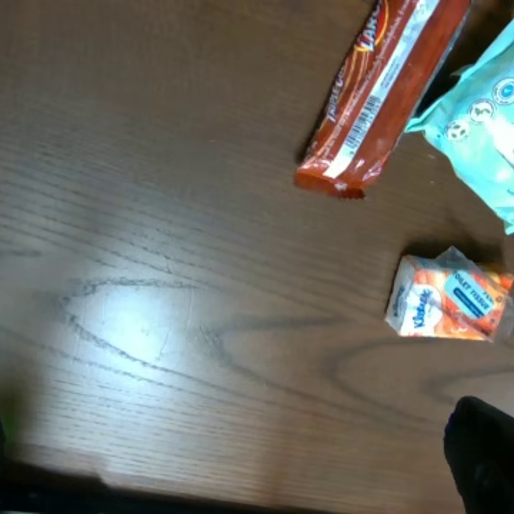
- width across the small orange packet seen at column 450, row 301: 3 inches.
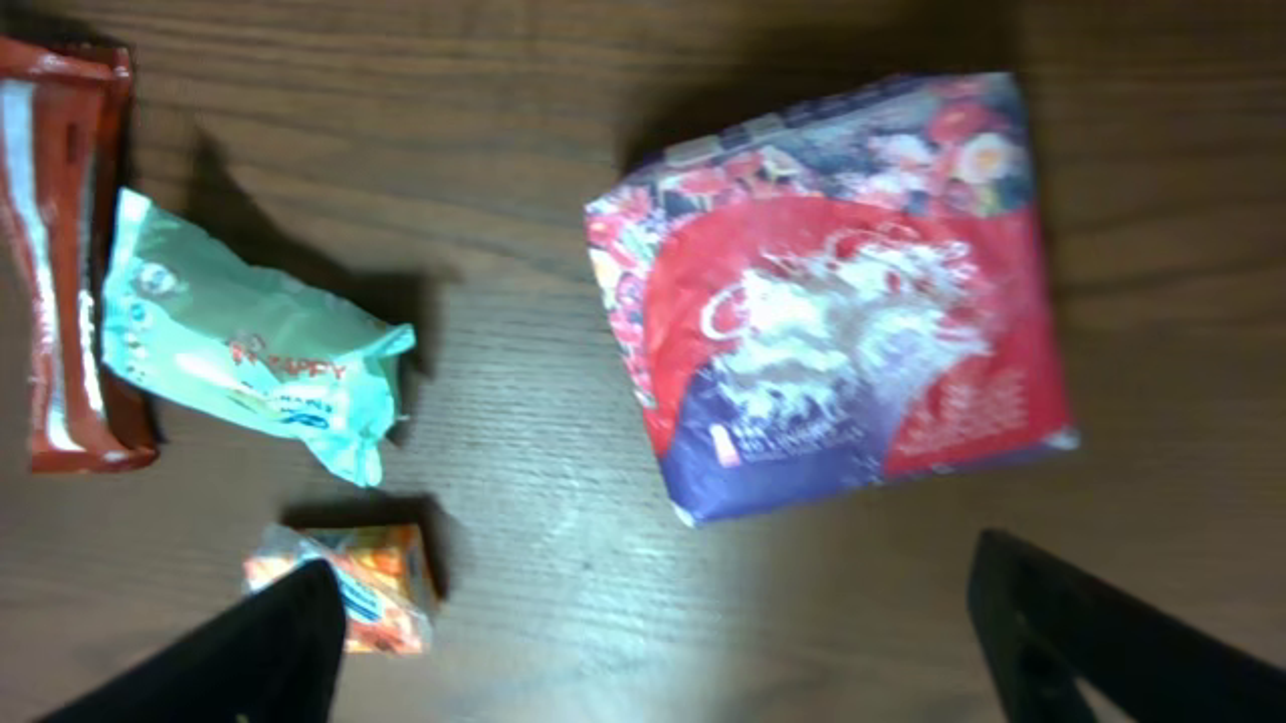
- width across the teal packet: 2 inches.
